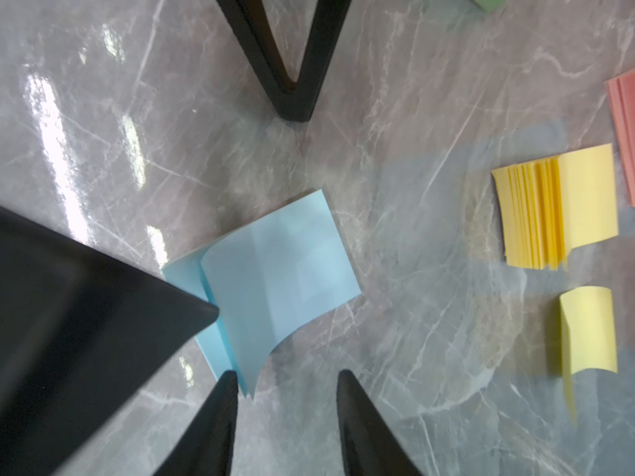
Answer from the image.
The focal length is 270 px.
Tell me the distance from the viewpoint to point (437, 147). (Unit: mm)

150

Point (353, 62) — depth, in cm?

13.3

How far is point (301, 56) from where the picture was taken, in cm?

12.5

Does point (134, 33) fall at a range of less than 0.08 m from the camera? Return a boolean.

false

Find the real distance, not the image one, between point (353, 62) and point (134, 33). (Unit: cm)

9.9

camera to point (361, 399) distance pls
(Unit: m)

0.080

